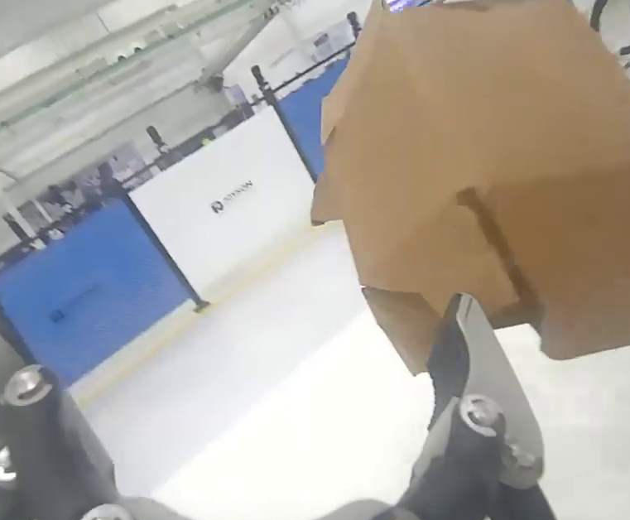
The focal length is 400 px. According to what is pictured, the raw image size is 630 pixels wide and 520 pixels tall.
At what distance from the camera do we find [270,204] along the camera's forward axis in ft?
11.73

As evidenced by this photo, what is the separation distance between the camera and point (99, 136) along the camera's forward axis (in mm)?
5124

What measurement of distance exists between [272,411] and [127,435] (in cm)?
202.4

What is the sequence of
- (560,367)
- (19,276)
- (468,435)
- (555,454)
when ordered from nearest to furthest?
(468,435)
(555,454)
(560,367)
(19,276)

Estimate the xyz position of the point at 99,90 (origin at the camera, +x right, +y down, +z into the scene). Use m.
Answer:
(-2.905, -2.319, 5.060)

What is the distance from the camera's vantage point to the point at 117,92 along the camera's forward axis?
5196 mm

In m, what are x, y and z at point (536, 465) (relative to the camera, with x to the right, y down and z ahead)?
(0.045, 0.042, 0.083)

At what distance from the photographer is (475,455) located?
76 millimetres

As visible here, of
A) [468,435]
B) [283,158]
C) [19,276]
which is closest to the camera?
[468,435]

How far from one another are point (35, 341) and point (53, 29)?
3799 mm

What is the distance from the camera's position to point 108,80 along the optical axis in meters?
5.08

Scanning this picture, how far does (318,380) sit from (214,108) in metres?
6.04

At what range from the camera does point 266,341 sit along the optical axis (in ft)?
7.75

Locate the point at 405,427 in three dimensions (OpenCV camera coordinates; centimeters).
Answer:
(11.0, 20.5, 49.4)

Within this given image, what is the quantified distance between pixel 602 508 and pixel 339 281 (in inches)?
89.43

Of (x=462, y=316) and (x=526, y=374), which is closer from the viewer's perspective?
(x=462, y=316)

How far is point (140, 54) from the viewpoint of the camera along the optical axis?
5210 mm

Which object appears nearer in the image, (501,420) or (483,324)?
(501,420)

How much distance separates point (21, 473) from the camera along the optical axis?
2.16 inches

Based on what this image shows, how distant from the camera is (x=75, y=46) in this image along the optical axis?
472.1 centimetres

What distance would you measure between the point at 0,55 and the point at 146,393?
4.36m

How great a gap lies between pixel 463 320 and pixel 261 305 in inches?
109.72

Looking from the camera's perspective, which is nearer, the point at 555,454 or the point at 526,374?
the point at 555,454
